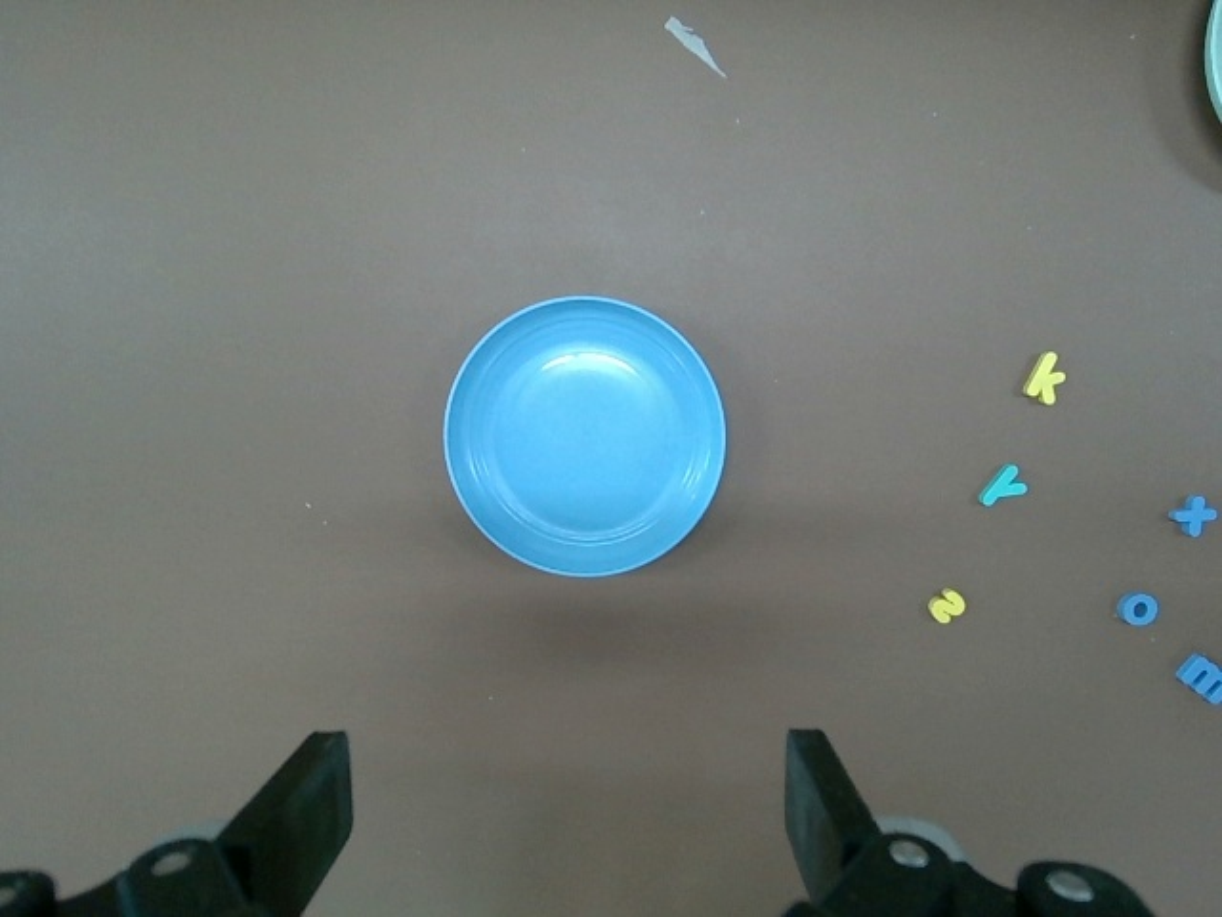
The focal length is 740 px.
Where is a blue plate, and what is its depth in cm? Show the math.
Location: (583, 411)
Edge pixels: (445, 436), (724, 436)
Size in the image = 724 - 445 = 279 px
Physical size ≈ 19.7 cm
Distance = focal length * physical size / size in the image = 740 * 19.7 / 279 = 52.3 cm
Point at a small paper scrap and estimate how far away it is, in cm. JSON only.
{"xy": [690, 39], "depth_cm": 50.4}
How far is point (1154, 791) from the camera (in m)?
0.57
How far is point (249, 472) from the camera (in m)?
0.55
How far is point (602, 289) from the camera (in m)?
0.53
